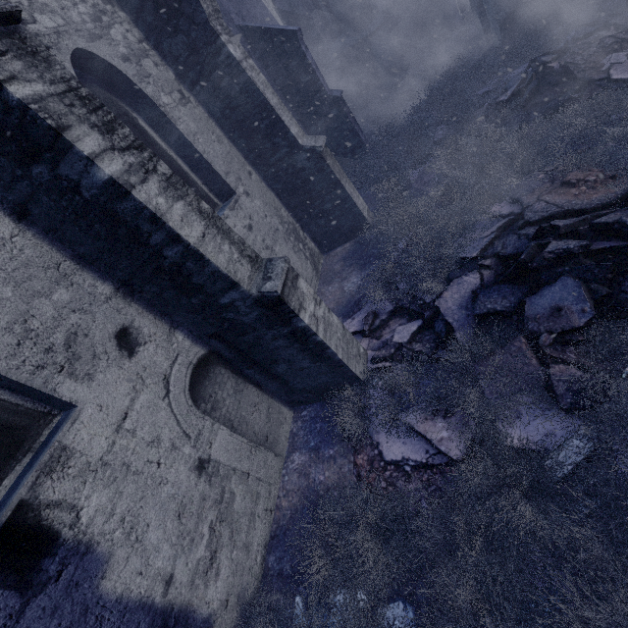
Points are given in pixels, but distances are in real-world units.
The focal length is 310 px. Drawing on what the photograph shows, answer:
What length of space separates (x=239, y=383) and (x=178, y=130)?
429 cm

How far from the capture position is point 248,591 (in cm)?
362

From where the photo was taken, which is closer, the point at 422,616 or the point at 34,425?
the point at 422,616

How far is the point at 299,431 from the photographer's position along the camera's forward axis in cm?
489

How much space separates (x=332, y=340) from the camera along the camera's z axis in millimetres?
4031

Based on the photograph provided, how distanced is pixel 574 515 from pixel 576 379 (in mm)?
1082

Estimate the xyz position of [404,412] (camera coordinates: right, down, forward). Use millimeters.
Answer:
(1078, 1171, 3729)

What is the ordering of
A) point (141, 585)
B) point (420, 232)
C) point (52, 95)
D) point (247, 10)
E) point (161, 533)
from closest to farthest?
point (52, 95) → point (141, 585) → point (161, 533) → point (420, 232) → point (247, 10)

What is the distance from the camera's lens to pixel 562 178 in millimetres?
4359

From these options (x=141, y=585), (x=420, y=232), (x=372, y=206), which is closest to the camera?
(x=141, y=585)

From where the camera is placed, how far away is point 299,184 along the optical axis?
6.89 metres

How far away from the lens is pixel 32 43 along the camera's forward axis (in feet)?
7.99

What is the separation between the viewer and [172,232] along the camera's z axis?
2922 millimetres

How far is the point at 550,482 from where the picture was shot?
8.75ft

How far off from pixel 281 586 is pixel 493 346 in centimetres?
362

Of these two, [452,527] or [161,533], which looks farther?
[161,533]

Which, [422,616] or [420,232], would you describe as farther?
[420,232]

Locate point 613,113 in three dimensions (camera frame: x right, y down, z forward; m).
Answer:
(4.41, -2.95, 4.62)

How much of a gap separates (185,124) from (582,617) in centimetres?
735

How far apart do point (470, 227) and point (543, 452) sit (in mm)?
3265

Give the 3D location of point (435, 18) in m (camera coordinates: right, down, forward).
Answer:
(5.24, -12.79, 13.57)

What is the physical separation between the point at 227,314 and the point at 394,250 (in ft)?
11.3

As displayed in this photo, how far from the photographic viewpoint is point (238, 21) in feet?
28.2
